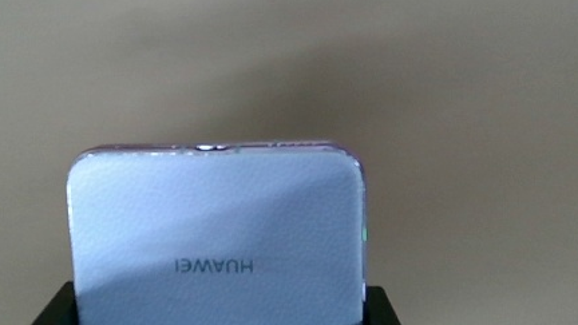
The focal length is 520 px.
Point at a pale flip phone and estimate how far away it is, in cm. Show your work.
Location: (218, 254)
Endpoints: (75, 282), (363, 282)
Span in pixels = 363 - 75 = 288 px
Actual span ≈ 7.4 cm
Distance = focal length × actual span / span in pixels = 520 × 7.4 / 288 = 13.4 cm
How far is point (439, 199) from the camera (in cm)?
38.5
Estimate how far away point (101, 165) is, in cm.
13.0
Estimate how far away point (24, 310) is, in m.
0.43
